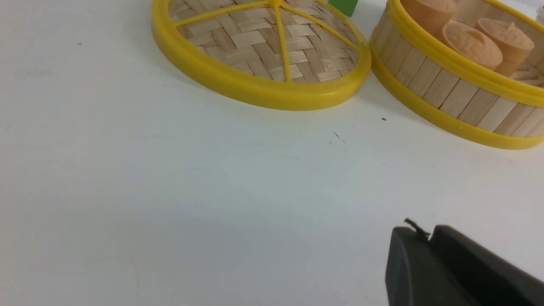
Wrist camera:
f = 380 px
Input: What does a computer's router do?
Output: Directs data between networks.
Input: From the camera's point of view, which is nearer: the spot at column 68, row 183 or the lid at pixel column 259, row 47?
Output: spot at column 68, row 183
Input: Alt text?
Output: A woven, yellow-rimmed disc and a matching container of tan items sit on a pale surface.
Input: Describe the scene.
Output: A pale, smooth surface fills most of the view. At the top are a round woven piece with a yellow rim and a yellow-rimmed, slatted container holding tan rounded items. A dark gripper part shows at the lower right.
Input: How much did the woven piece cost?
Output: Can't tell from a photo.
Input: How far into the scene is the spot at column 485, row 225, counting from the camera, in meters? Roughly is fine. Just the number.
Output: 0.29
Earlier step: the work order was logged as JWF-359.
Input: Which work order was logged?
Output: The work order logged was JWF-359.
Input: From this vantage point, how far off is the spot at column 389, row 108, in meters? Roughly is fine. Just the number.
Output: 0.37
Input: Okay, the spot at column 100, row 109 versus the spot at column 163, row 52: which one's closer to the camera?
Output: spot at column 100, row 109
